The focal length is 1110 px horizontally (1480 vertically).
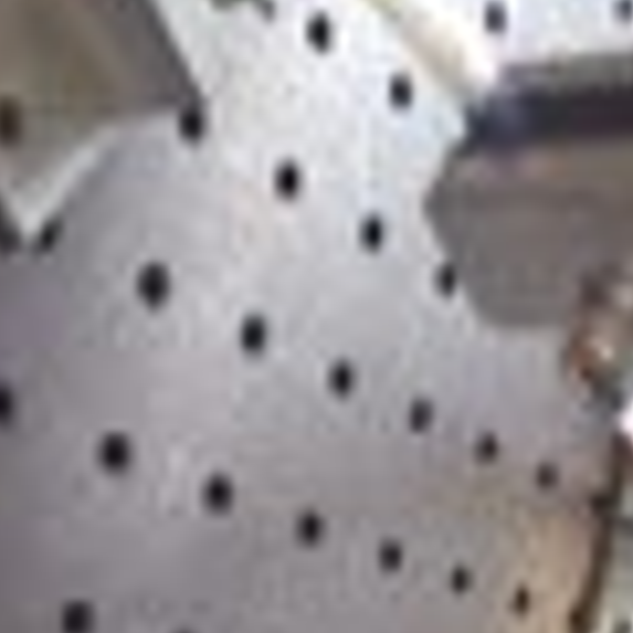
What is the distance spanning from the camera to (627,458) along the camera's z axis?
0.29m

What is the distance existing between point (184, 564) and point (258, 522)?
1.8 cm

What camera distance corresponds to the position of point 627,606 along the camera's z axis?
0.959 ft

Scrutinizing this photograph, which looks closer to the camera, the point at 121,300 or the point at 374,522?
the point at 121,300

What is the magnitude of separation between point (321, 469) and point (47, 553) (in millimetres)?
61

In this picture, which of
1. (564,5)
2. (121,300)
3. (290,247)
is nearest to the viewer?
(121,300)

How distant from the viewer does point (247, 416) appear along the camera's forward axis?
21.3 cm

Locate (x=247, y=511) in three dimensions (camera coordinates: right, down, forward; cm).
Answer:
(-1.3, 2.9, 21.5)

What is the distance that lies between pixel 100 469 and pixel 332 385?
0.198 feet

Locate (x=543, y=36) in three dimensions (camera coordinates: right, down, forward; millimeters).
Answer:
(56, -51, 264)

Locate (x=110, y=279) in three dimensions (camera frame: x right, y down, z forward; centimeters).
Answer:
(-3.6, -0.5, 19.3)

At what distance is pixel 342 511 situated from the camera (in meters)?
0.23

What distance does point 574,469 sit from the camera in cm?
28.0

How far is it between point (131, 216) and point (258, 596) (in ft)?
0.21

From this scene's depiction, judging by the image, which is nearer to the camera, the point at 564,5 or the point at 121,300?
the point at 121,300

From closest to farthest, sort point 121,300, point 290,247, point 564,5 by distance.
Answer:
point 121,300
point 290,247
point 564,5

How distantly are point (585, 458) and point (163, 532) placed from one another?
12.6 cm

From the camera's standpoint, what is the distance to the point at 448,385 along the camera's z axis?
0.25 m

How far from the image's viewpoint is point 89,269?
0.623ft

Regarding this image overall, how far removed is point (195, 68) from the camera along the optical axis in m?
0.17

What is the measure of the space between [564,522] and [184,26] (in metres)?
0.16

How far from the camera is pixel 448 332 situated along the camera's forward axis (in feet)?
0.81
